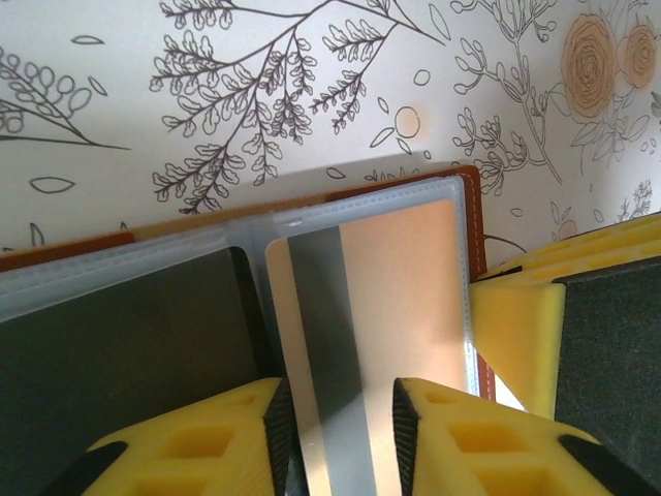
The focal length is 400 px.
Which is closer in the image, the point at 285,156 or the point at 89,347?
the point at 89,347

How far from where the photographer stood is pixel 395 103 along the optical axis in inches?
4.38

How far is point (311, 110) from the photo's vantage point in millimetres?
99

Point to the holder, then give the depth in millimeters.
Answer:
[135, 331], 75 millimeters

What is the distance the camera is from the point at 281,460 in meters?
0.08

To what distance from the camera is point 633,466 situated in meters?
0.09

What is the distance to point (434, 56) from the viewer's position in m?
0.12

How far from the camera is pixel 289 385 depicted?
9.0cm

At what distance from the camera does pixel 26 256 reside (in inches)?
2.87

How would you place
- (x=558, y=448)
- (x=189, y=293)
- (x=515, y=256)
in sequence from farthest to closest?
(x=515, y=256), (x=189, y=293), (x=558, y=448)

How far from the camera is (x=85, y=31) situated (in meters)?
0.07

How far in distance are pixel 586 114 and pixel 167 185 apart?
0.16m

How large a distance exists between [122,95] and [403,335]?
85mm

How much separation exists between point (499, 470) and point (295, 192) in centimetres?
7.0

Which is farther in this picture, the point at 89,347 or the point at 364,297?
the point at 364,297

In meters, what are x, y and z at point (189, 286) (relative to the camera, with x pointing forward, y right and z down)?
(0.079, -0.029, 0.007)

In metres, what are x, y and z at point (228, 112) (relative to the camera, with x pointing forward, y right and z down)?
(0.089, -0.023, -0.030)

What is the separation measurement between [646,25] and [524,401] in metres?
0.18
